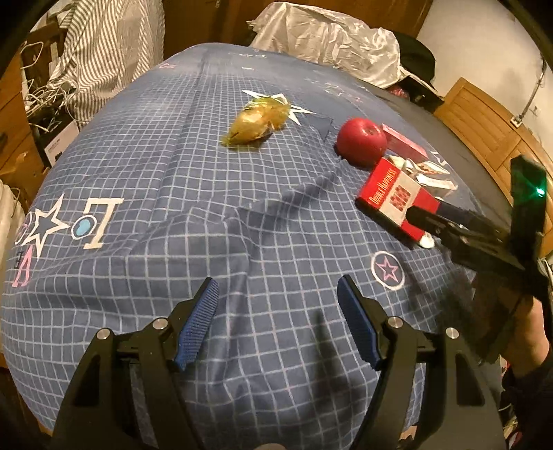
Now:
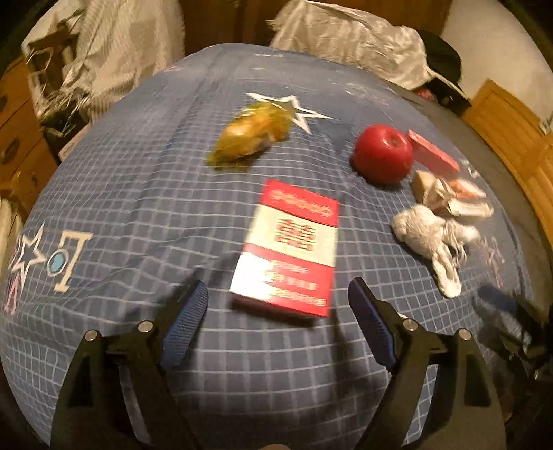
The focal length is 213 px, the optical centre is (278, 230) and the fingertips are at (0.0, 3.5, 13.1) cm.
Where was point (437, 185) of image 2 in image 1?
[406, 164]
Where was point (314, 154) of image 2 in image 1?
[306, 140]
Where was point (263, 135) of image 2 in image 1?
[268, 124]
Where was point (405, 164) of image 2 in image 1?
[380, 148]
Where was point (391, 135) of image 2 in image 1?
[368, 126]
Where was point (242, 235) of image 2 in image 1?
[263, 196]
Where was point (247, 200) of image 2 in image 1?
[262, 171]
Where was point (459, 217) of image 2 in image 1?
[425, 187]
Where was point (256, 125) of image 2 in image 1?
[263, 115]
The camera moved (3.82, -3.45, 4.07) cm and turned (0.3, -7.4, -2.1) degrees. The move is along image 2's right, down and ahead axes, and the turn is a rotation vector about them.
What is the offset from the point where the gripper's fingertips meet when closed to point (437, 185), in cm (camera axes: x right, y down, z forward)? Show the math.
Match in image 1: (406, 164)
Lens distortion: too large to triangulate
Estimated depth ~ 19.1 cm
Right of the camera ~ 18.3 cm
Down from the camera ~ -5.2 cm
Offset = (right, down, depth) - fingertips = (18.3, -5.2, 19.1) - (0.0, 3.5, 13.1) = (18.3, -8.7, 6.0) cm
Would the fingertips close on that exact spot? no
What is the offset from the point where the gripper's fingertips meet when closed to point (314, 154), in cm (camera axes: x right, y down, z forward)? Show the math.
Match in image 1: (306, 140)
Lens distortion: small
Corrected for the turn = (306, 140) rotated by (-0.3, 7.4, 2.1) degrees = (338, 141)
Parallax in x = 338 - 314 = 24 px
Pixels from centre = 338 - 278 = 60 px
Depth = (focal length * move right - pixels from centre * move ahead) / parallax = (213 * 3.82 - 60 * 4.07) / 24 = (813.66 - 244.2) / 24 = 569.46 / 24 = 23.7 cm
Right of the camera ~ 4.3 cm
Down from the camera ~ -9.0 cm
Offset = (right, down, depth) - fingertips = (4.3, -9.0, 23.7) - (0.0, 3.5, 13.1) = (4.3, -12.5, 10.6) cm
Would the fingertips close on that exact spot? no
